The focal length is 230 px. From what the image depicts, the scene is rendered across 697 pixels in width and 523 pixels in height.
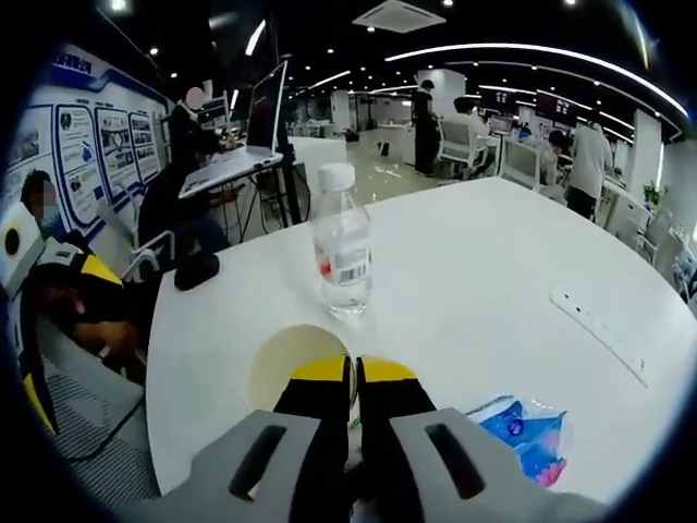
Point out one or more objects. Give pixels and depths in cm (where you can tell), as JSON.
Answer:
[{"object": "laptop", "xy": [248, 136], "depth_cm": 67.4}, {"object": "flush power strip", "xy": [604, 329]}, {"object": "cup", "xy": [292, 365]}, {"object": "clear water bottle", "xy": [342, 257]}]

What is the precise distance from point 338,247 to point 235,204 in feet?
4.95

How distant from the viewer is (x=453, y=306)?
281mm

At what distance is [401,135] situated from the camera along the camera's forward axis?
4198 millimetres

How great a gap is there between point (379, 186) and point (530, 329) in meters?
3.01

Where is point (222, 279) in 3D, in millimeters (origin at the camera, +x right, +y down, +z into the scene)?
(-227, 38, 354)

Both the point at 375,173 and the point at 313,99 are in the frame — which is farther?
the point at 313,99

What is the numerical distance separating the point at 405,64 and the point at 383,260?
610.9 cm

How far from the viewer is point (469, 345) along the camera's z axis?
22.8 cm

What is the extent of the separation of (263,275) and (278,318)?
0.350ft

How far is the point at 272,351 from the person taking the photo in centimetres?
12.7

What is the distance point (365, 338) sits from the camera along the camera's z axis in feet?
0.83

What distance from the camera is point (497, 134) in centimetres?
255.5

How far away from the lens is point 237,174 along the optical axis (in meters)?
0.46

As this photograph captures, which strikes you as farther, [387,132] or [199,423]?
[387,132]

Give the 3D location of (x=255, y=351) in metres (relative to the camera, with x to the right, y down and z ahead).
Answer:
(-0.116, 0.111, 0.240)

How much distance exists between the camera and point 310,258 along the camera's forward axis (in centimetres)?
39.0

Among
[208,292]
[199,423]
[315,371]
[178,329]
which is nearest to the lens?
[315,371]
